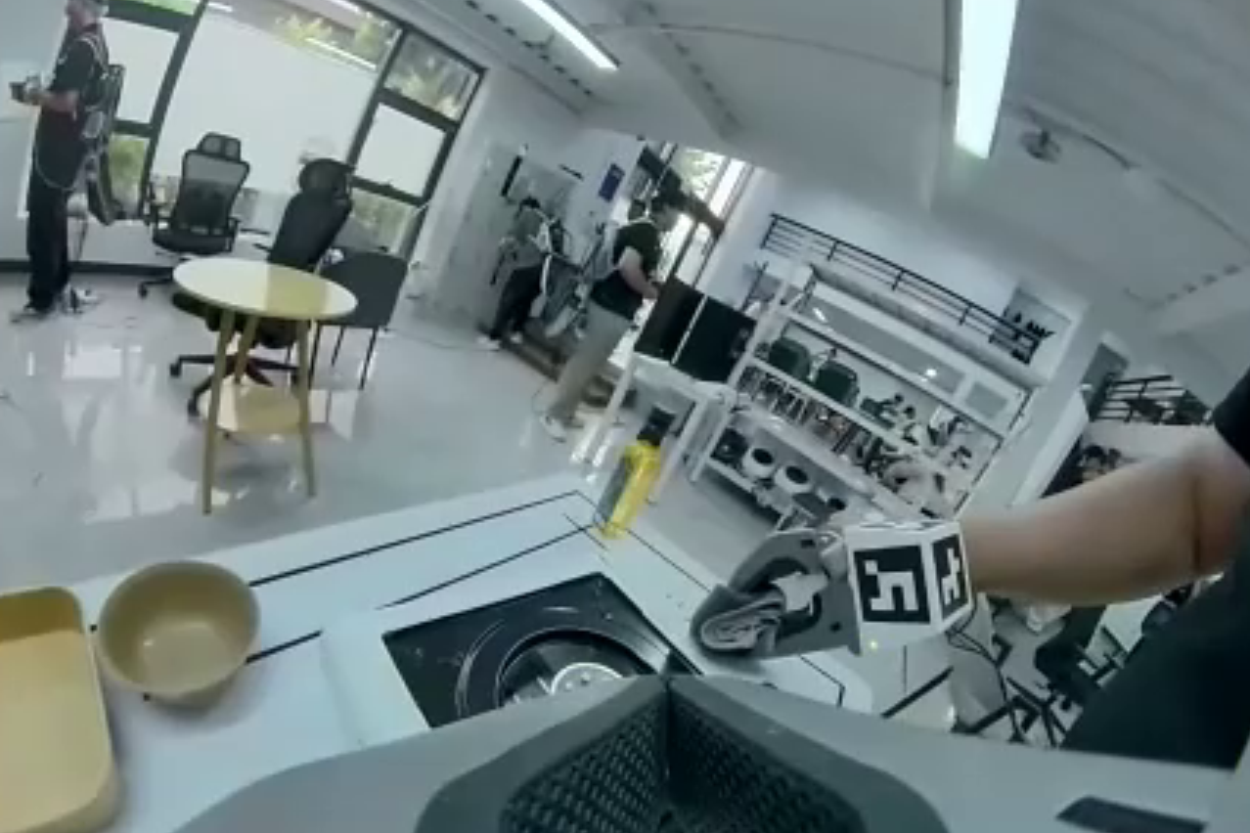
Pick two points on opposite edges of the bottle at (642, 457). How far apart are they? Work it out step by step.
Actual span ≈ 19.6 cm
Edges: (605, 533), (665, 412)
Apparent span = √((665 - 605)² + (533 - 412)²) = 135 px
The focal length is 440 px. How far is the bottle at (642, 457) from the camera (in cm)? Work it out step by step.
Depth = focal length · actual span / apparent span = 440 · 19.6 / 135 = 63.9 cm
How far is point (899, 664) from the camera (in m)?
2.429
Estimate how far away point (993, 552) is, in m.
0.306
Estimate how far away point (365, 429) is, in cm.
202.5
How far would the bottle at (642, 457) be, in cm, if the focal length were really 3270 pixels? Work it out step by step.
Depth = focal length · actual span / apparent span = 3270 · 19.6 / 135 = 474.8 cm
